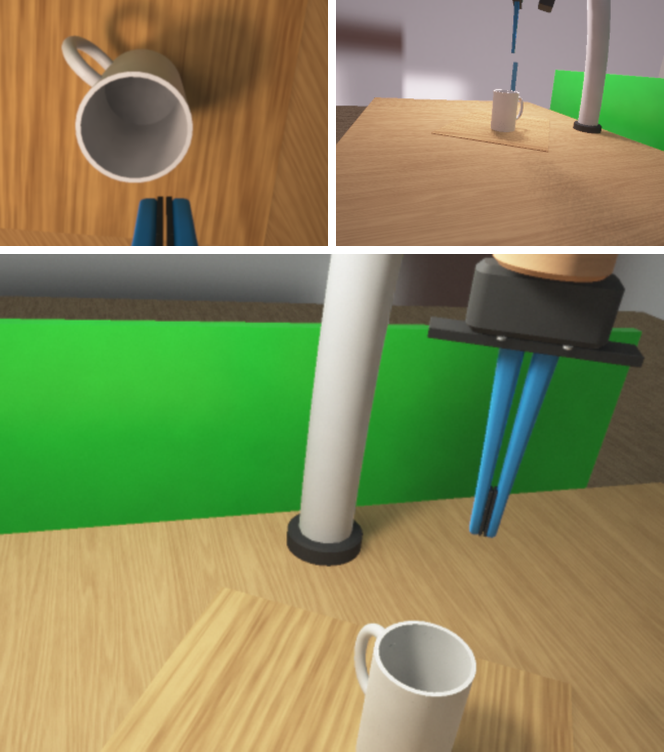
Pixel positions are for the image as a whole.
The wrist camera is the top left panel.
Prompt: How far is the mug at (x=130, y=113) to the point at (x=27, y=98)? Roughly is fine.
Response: 10 cm

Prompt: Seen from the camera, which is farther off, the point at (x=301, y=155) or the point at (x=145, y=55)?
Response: the point at (x=301, y=155)

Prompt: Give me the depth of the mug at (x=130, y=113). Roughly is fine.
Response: 34 cm

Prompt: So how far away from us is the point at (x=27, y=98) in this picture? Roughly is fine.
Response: 34 cm

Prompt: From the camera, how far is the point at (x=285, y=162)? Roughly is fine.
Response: 36 cm

